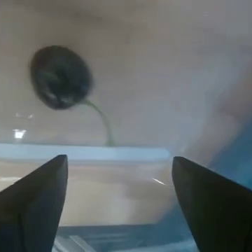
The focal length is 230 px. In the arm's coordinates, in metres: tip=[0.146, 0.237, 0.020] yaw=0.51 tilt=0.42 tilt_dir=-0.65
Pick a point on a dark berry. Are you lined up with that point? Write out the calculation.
Dark berry: at (59, 77)
Spot straight below the gripper: (110, 120)
Error right in the image ~ -0.025 m
Error up in the image ~ 0.031 m
Image right, in the arm's axes = (cos(yaw), sin(yaw)) = (cos(0.51), sin(0.51)) = (0.873, 0.488)
Image up, in the arm's axes = (-sin(yaw), cos(yaw)) = (-0.488, 0.873)
Move = error right * image right + error up * image up = -0.025 * (0.873, 0.488) + 0.031 * (-0.488, 0.873) = (-0.037, 0.015) m
Goal = tip + move = (0.146, 0.237) + (-0.037, 0.015) = (0.109, 0.252) m
Distance to move = sqrt((-0.037)**2 + 0.015**2) = 0.040 m
Lined up (within 0.02 m)? 0.040 >= 0.02, so no
